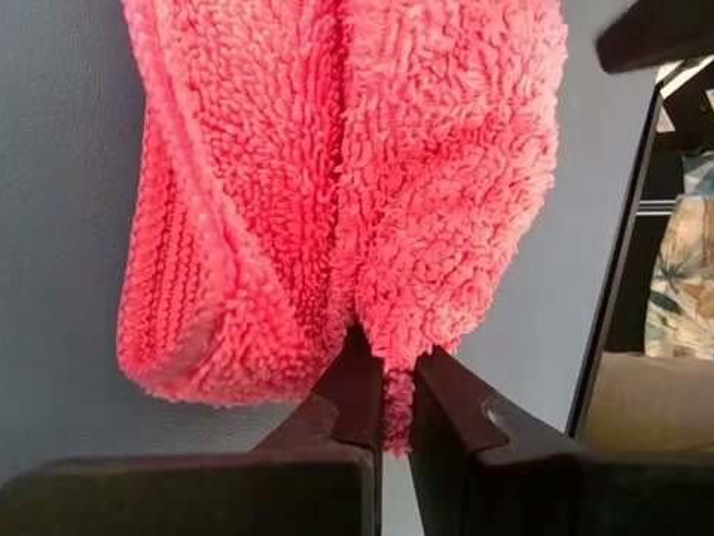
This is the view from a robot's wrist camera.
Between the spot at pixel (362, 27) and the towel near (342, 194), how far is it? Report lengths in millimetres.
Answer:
31 mm.
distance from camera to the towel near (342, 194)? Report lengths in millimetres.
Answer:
96 mm.
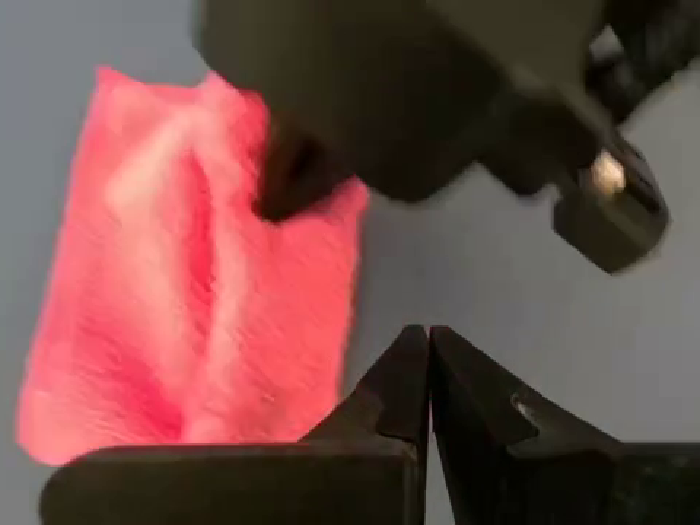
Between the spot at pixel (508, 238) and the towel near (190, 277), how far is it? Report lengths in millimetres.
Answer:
139 mm.
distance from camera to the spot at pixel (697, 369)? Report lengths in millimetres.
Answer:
206 mm.
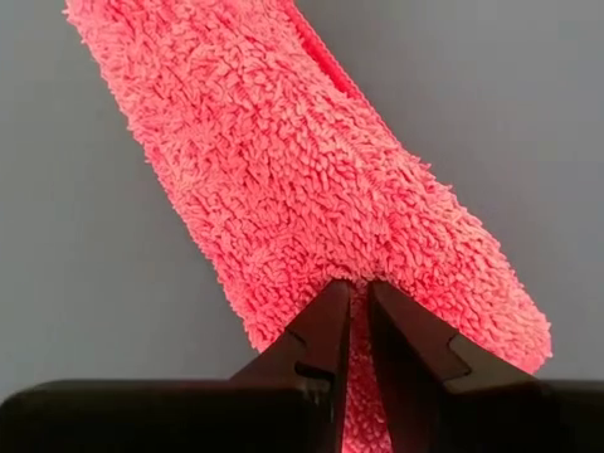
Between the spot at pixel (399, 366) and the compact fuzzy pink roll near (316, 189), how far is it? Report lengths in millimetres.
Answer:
51 mm.
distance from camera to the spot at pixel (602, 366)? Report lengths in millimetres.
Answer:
123 mm.
